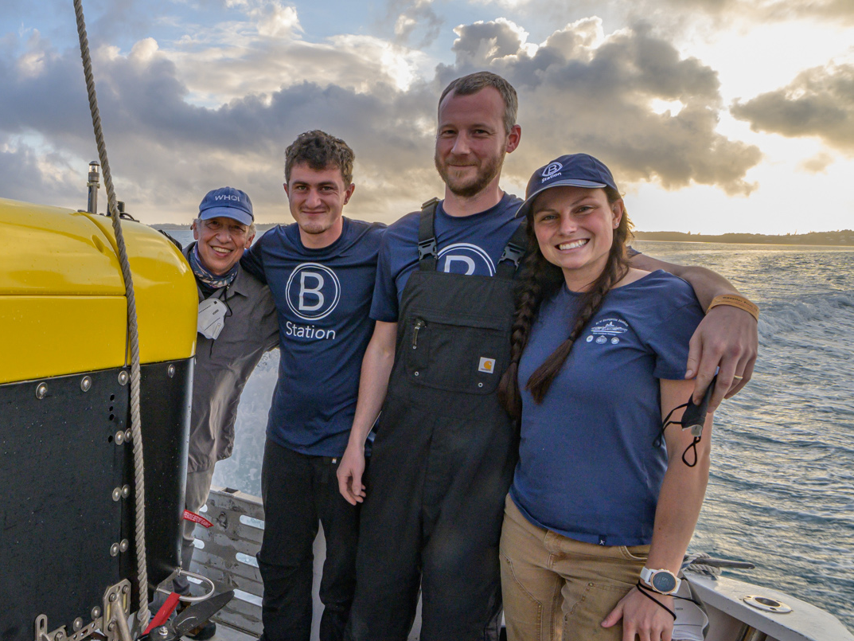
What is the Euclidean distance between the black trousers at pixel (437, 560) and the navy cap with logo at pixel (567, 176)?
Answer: Around 0.97 m.
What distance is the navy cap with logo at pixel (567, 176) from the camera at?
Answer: Around 1.62 m.
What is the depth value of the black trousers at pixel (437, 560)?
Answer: Around 1.95 m.
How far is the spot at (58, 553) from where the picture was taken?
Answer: Around 1.28 m.
